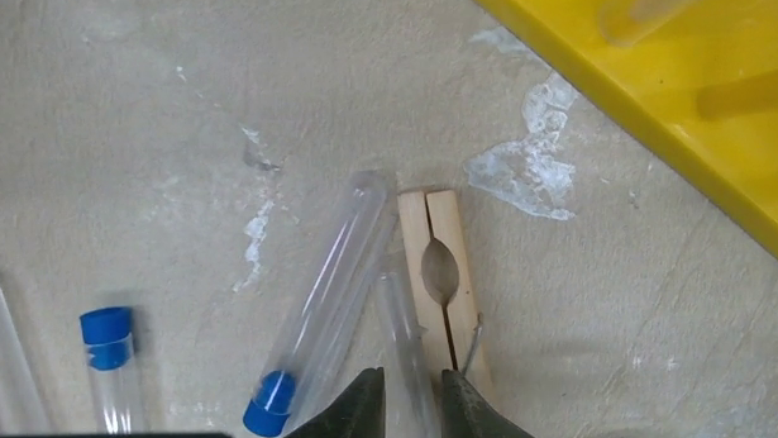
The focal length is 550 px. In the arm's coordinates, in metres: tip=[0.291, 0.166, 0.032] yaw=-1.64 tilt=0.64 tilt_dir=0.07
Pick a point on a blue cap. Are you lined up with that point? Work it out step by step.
Blue cap: pixel (106, 322)
Spot straight below the gripper: (418, 356)
Gap right in the picture ≈ -0.092 m
Gap up in the picture ≈ 0.012 m
Picture right, in the arm's axes = (cos(yaw), sin(yaw)) = (cos(-1.64), sin(-1.64)) = (-0.069, -0.998)
Picture up, in the arm's axes = (-sin(yaw), cos(yaw)) = (0.998, -0.069)
Move = gap right × picture right + gap up × picture up = -0.092 × (-0.069, -0.998) + 0.012 × (0.998, -0.069) = (0.018, 0.091) m
New position = tip + move = (0.291, 0.166) + (0.018, 0.091) = (0.309, 0.257) m
Distance to move = √(0.018² + 0.091²) = 0.093 m
Lined up (within 0.02 m)? 0.093 ≥ 0.02, so no
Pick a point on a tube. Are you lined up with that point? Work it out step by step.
Tube: pixel (20, 417)
Spot straight below the gripper: (418, 356)
Gap right in the picture ≈ -0.131 m
Gap up in the picture ≈ -0.023 m
Picture right, in the arm's axes = (cos(yaw), sin(yaw)) = (cos(-1.64), sin(-1.64)) = (-0.069, -0.998)
Picture up, in the arm's axes = (-sin(yaw), cos(yaw)) = (0.998, -0.069)
Move = gap right × picture right + gap up × picture up = -0.131 × (-0.069, -0.998) + (-0.023) × (0.998, -0.069) = (-0.014, 0.132) m
New position = tip + move = (0.291, 0.166) + (-0.014, 0.132) = (0.277, 0.298) m
Distance to move = √((-0.014)² + 0.132²) = 0.133 m
Lined up (within 0.02 m)? 0.133 ≥ 0.02, so no
